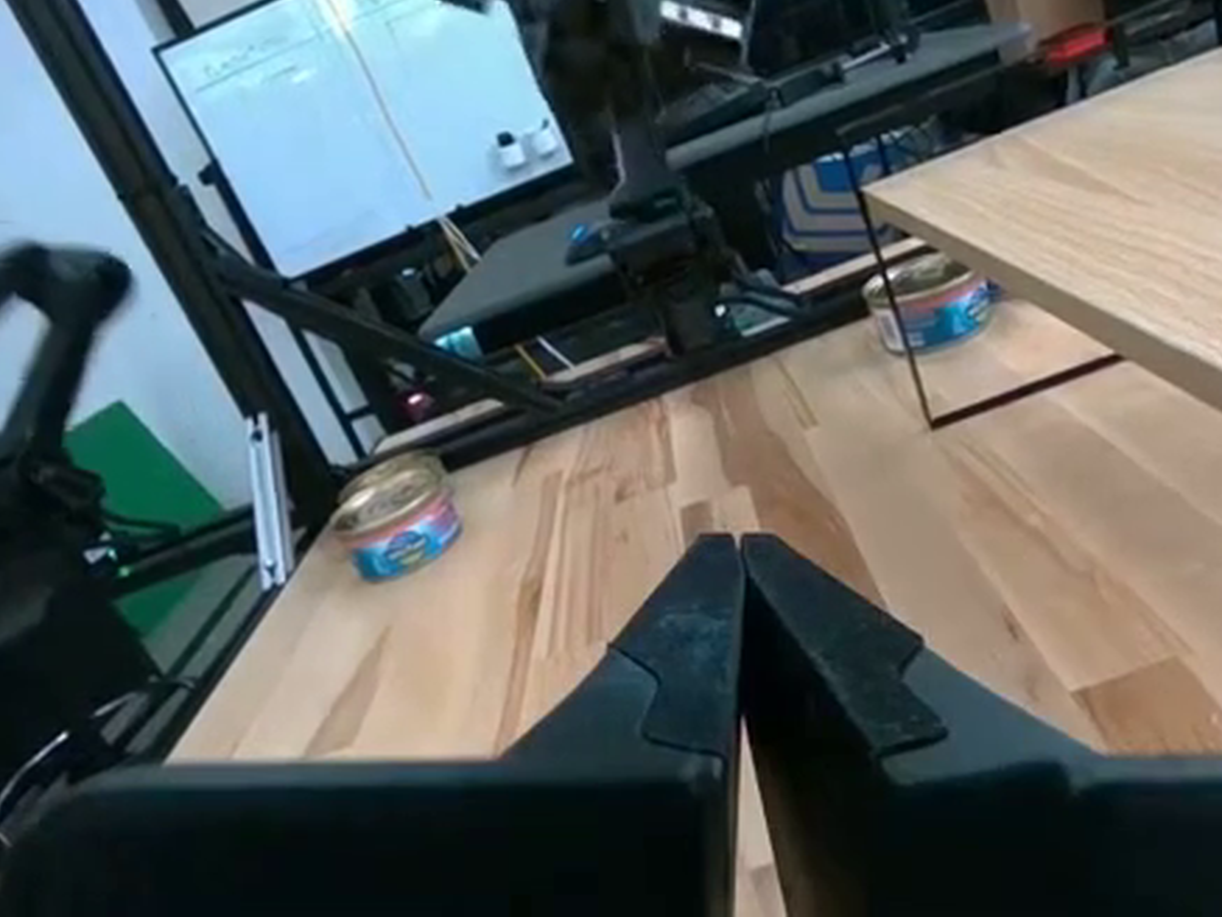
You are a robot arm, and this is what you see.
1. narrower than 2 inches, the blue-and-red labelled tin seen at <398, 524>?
Nope.
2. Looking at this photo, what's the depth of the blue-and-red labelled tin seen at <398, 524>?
I'd say 627 millimeters.
